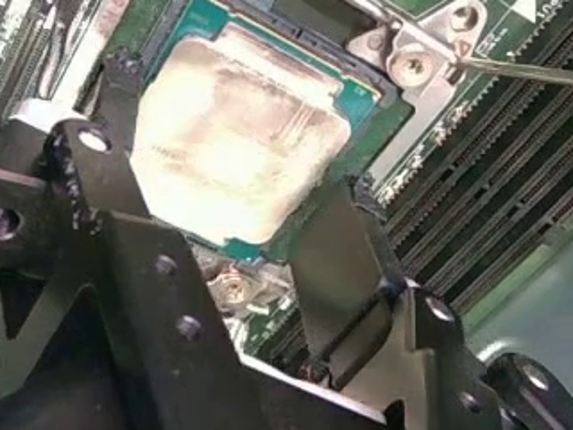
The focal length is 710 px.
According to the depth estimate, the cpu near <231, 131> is fifteen centimetres from the camera.
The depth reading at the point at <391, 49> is fifteen centimetres.
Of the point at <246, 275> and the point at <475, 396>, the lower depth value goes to the point at <475, 396>.
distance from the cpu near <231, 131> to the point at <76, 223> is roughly six centimetres
